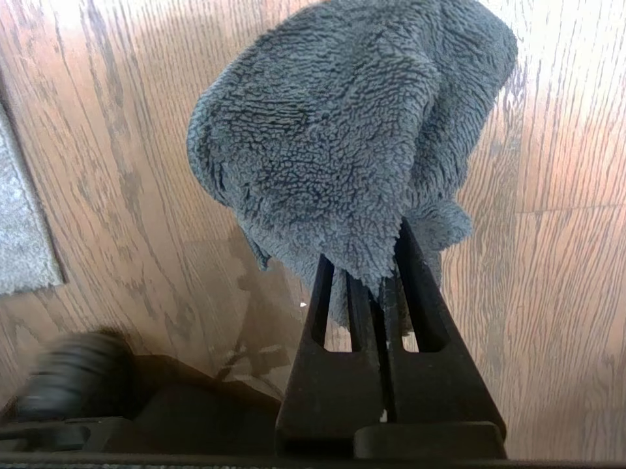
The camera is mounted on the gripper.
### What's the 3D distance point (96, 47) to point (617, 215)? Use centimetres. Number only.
57.6

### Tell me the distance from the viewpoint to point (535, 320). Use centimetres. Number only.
51.3

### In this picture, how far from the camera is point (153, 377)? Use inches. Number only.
22.1

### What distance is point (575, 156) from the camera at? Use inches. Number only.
16.9

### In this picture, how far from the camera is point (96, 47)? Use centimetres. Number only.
40.7

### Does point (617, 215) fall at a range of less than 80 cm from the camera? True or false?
true

